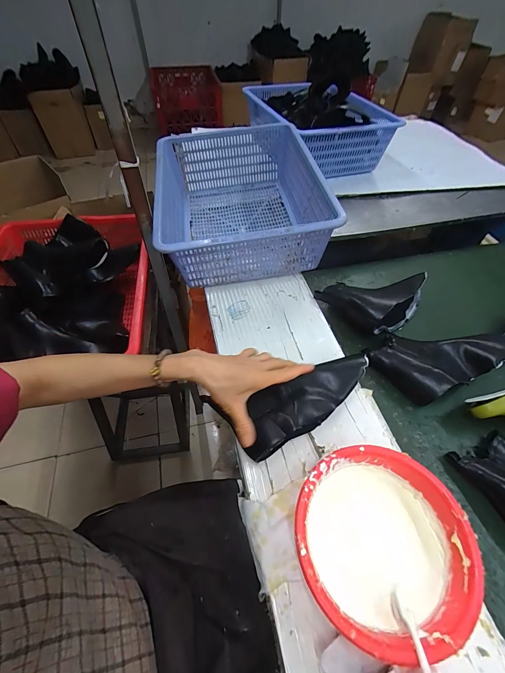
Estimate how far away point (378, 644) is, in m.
0.312
